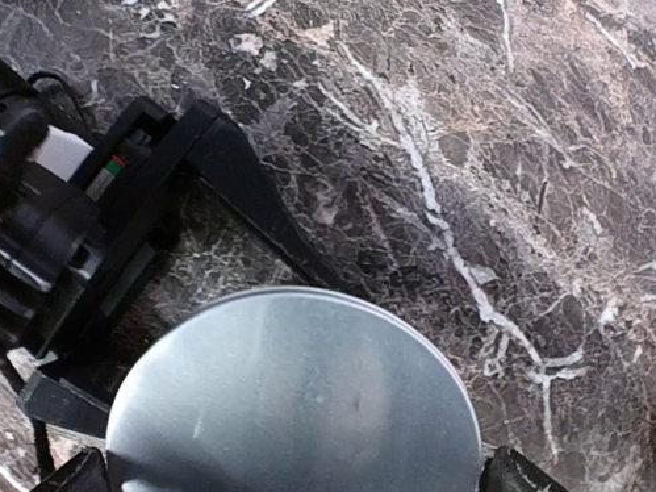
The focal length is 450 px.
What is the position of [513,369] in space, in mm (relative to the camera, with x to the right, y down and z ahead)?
(87, 57, 193)

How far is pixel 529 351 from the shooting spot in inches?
7.65

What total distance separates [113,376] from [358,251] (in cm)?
11.3

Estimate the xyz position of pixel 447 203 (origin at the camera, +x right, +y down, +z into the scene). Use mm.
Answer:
(54, -19, 199)

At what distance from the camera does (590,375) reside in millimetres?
194

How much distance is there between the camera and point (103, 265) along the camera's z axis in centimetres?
13.0

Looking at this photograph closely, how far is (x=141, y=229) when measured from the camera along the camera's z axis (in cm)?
14.1

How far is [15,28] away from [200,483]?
0.27 meters

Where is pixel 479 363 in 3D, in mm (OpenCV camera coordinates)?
(69, 53, 193)

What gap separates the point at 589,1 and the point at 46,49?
1.039ft

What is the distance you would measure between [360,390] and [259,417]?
22 mm

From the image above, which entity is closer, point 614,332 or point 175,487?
point 175,487

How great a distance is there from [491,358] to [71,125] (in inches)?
8.03

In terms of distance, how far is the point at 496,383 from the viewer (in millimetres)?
193

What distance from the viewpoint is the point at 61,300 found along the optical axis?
138 mm

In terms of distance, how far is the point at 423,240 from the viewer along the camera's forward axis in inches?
7.78

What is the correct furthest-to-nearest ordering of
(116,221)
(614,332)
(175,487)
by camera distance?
1. (614,332)
2. (116,221)
3. (175,487)

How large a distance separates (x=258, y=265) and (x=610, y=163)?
187 millimetres

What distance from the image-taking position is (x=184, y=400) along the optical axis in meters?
0.09

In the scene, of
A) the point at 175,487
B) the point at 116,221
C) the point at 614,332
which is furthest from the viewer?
the point at 614,332

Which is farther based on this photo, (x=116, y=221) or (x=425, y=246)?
(x=425, y=246)

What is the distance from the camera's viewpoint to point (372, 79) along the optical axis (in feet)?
0.67

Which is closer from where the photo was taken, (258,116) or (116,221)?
(116,221)
